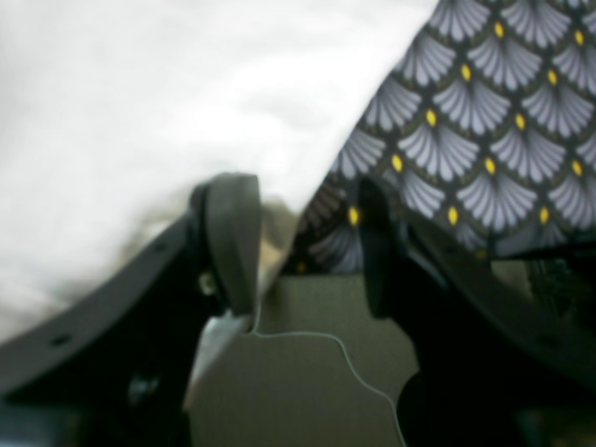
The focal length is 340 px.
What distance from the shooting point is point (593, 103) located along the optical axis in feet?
0.465

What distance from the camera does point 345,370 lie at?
839mm

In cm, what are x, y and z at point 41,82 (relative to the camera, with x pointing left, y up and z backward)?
(8.3, 4.6, -11.2)

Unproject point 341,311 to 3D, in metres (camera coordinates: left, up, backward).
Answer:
(-0.110, -0.221, -0.847)

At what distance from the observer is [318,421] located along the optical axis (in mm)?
819

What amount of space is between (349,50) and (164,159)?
79 millimetres

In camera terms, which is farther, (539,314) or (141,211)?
(141,211)

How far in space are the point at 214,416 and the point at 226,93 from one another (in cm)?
85.0

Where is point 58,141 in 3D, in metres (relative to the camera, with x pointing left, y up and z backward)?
(0.077, 0.026, -0.111)

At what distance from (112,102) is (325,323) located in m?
0.793

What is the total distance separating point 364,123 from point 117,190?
8.9cm

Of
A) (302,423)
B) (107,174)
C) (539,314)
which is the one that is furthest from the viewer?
(302,423)

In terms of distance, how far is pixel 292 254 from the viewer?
0.116 m

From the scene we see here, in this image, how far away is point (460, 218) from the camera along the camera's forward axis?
0.416 feet

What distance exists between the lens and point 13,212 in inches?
4.22

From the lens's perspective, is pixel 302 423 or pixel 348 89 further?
pixel 302 423

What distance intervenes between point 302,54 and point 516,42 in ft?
0.307

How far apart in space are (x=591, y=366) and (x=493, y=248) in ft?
0.295

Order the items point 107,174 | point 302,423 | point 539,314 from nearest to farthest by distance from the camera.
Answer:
1. point 539,314
2. point 107,174
3. point 302,423

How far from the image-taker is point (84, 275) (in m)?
0.106

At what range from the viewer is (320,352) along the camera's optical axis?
0.835 m

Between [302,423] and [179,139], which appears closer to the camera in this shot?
[179,139]

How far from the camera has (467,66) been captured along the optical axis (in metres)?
0.137
